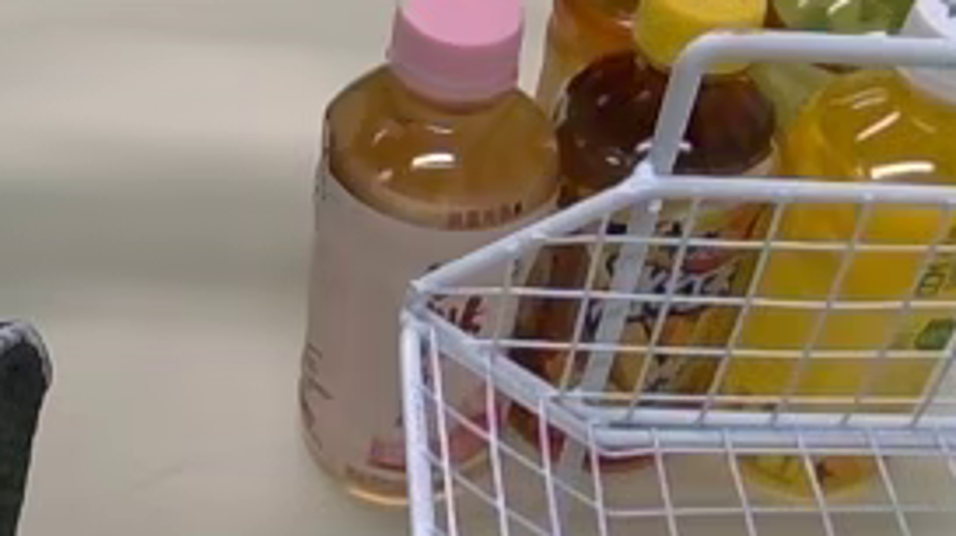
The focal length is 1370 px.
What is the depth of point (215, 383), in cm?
43.3
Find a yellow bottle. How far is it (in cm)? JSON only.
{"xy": [870, 292], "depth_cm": 33.8}
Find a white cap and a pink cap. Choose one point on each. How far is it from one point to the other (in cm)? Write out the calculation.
White cap: at (954, 12), depth: about 34.2 cm
Pink cap: at (456, 29), depth: about 32.1 cm
Difference across the image: about 12.6 cm
Depth difference = 34.2 - 32.1 = 2.1 cm
Straight-line distance = sqrt(difference across the image^2 + depth difference^2) = sqrt(12.6^2 + 2.1^2) = 12.8 cm
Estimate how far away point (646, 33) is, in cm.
34.8
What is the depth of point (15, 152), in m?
0.502
